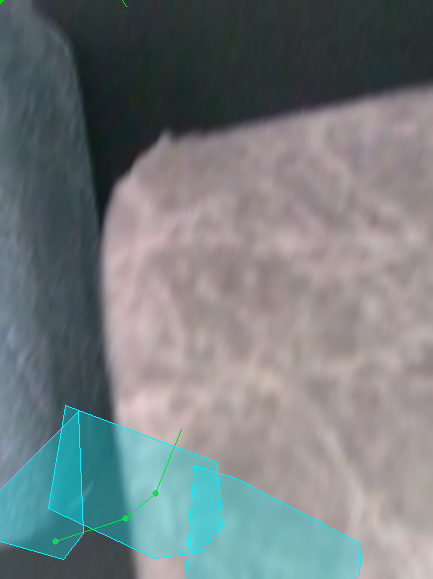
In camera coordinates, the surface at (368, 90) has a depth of 11.1 cm.
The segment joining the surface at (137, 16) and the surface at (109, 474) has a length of 6.5 cm.
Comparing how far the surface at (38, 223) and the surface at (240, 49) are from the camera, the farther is the surface at (240, 49).
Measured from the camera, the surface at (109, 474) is 12.6 cm away.
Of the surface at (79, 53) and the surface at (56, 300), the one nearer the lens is the surface at (56, 300).
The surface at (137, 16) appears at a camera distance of 11.4 cm.
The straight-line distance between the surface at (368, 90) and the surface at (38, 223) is 4.7 cm.
